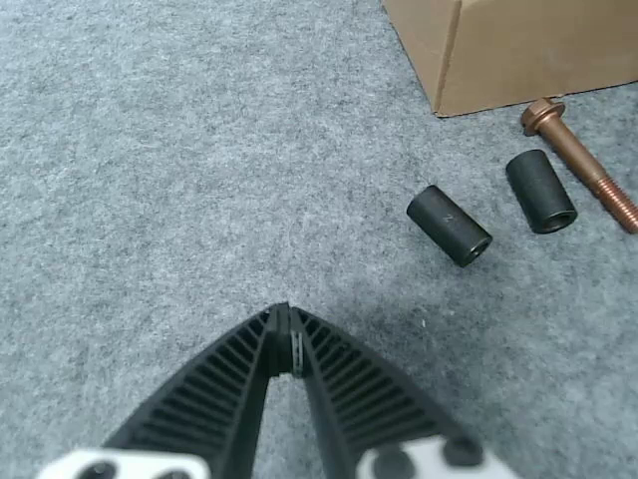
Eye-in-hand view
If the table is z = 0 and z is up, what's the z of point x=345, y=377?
roughly 7.7 centimeters
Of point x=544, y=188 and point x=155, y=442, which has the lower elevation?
point x=544, y=188
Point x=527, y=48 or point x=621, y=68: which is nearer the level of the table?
point x=621, y=68
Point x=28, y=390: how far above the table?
roughly 0.0 centimeters
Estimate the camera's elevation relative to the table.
roughly 17.8 centimeters
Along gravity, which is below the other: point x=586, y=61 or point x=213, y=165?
point x=213, y=165
